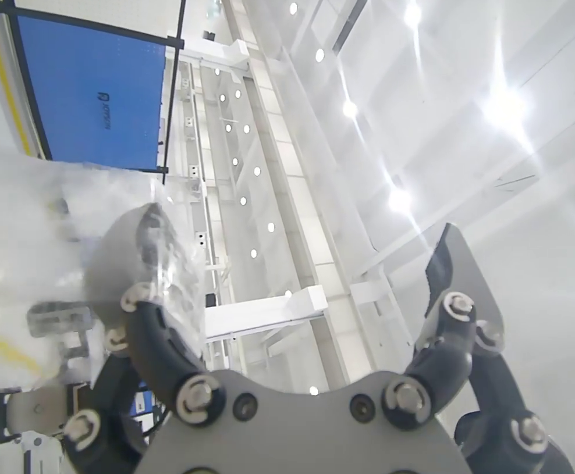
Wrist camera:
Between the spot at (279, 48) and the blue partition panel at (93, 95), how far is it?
5.840 m

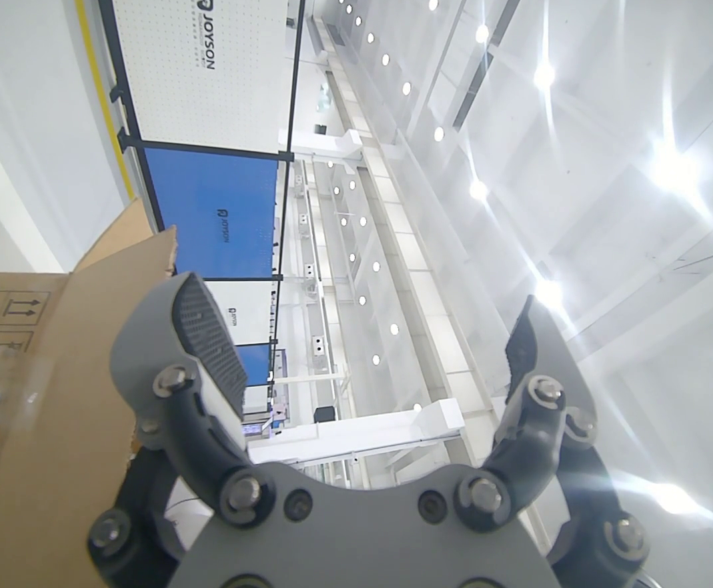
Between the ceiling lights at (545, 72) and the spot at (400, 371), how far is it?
5.376 m

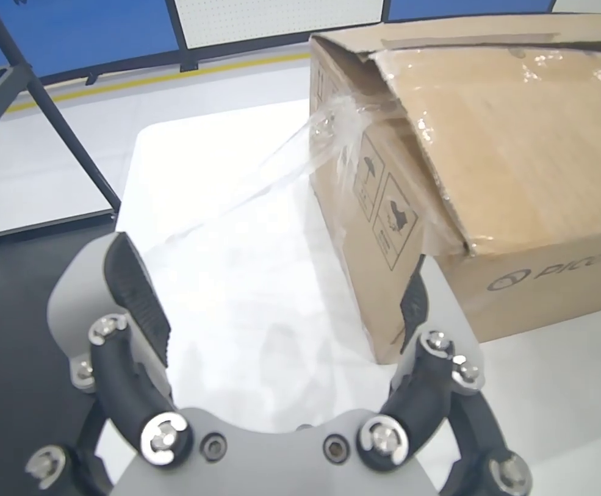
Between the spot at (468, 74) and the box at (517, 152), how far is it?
0.053 m

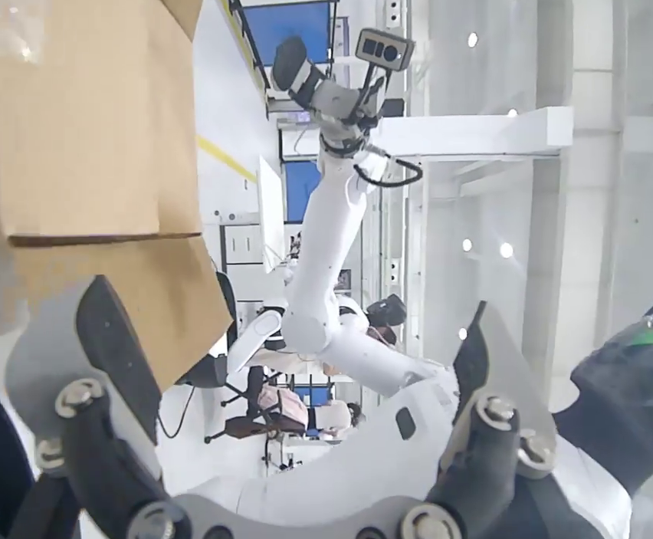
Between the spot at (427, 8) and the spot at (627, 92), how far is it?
3.103 m

